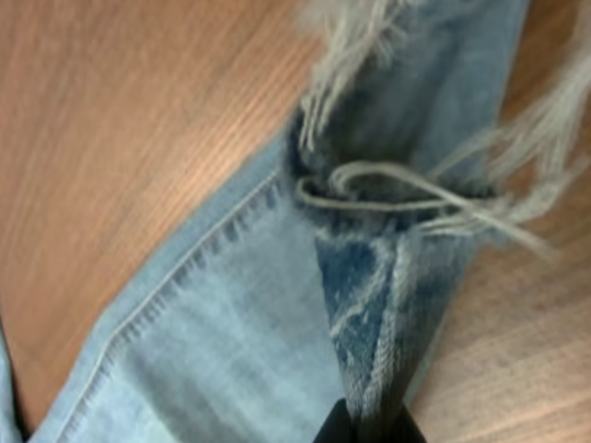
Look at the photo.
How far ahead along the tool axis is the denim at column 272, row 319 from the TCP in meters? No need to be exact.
approximately 0.11m
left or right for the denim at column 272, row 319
left
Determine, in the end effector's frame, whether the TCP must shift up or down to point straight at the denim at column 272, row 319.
down
